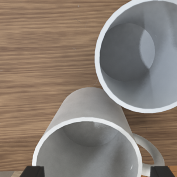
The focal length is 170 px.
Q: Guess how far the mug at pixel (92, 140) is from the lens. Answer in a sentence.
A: The depth of the mug at pixel (92, 140) is 237 mm.
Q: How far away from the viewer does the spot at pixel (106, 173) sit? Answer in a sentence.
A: Seen from the camera, the spot at pixel (106, 173) lies at a depth of 182 mm.
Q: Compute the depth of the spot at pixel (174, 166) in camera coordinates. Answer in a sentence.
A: The spot at pixel (174, 166) is at a depth of 246 mm.
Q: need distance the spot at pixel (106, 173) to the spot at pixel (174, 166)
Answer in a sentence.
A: The Euclidean distance from the spot at pixel (106, 173) to the spot at pixel (174, 166) measures 125 mm.
